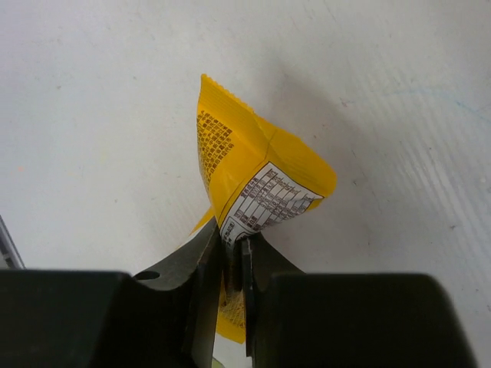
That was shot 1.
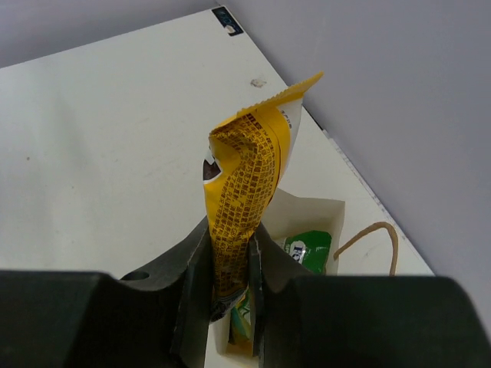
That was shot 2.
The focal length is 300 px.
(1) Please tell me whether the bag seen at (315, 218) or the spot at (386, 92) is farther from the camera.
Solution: the spot at (386, 92)
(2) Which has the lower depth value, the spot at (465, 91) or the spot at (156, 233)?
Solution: the spot at (465, 91)
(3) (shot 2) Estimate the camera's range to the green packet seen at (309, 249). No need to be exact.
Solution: approximately 29 centimetres
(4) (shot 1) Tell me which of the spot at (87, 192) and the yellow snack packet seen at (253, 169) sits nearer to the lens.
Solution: the yellow snack packet seen at (253, 169)
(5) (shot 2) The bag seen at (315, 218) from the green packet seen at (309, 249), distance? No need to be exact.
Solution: approximately 3 centimetres
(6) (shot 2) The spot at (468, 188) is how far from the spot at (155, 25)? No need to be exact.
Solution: approximately 69 centimetres
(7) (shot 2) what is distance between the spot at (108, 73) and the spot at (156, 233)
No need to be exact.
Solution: approximately 37 centimetres
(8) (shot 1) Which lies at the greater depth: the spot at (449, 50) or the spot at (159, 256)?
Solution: the spot at (159, 256)
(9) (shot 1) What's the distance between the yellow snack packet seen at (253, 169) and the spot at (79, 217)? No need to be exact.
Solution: approximately 18 centimetres
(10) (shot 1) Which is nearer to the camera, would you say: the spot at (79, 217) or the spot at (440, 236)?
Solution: the spot at (440, 236)
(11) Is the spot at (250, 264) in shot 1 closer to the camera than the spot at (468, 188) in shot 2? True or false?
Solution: true
